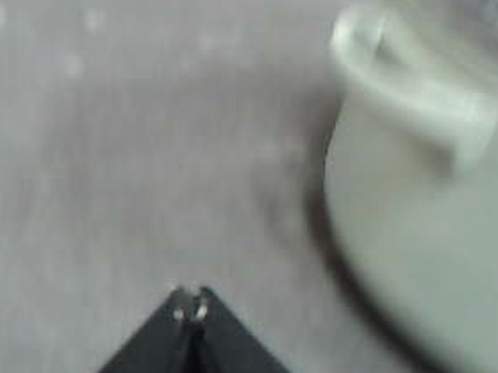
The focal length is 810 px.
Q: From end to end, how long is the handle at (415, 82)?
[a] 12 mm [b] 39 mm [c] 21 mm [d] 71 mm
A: d
